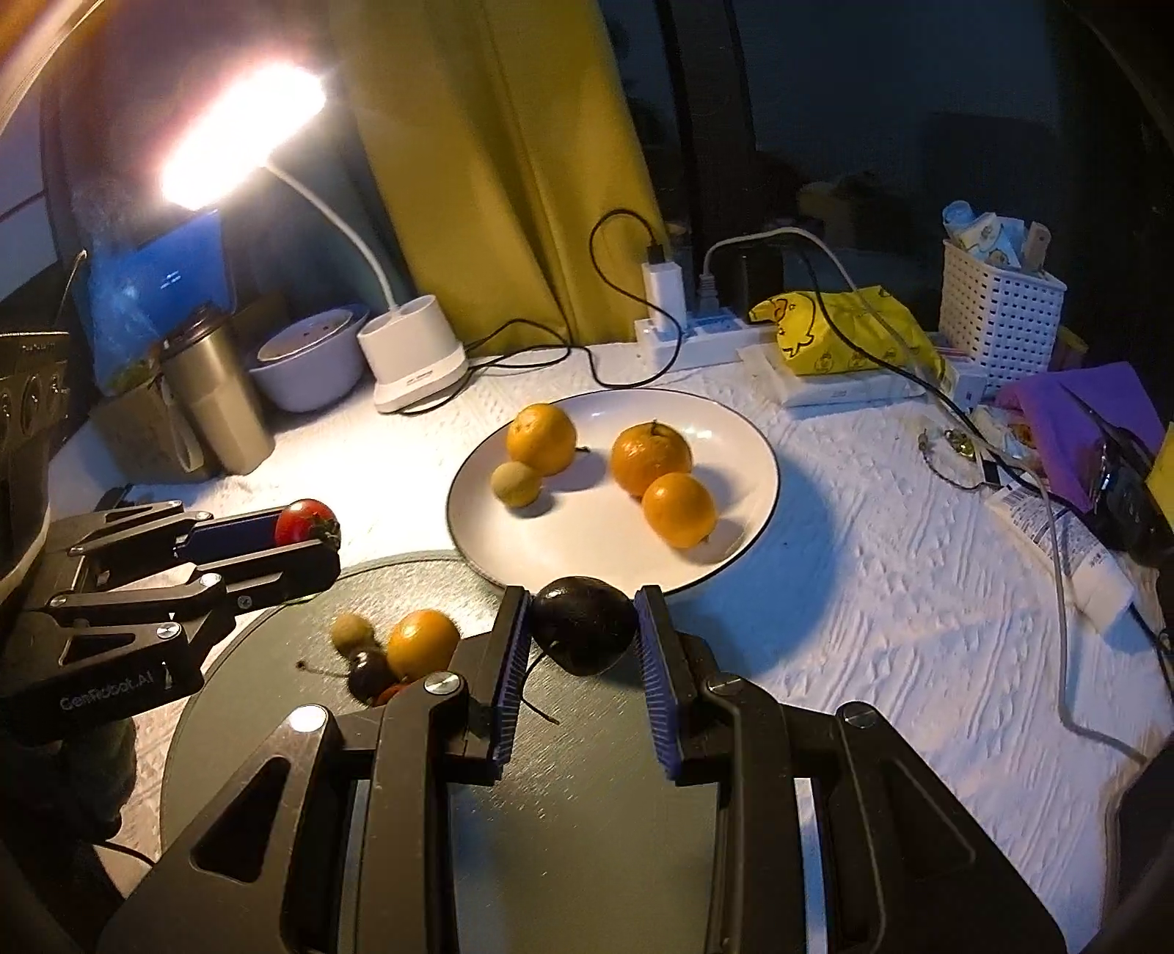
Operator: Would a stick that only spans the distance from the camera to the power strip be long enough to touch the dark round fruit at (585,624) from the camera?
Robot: yes
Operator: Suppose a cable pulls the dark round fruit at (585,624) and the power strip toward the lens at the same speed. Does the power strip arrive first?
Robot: no
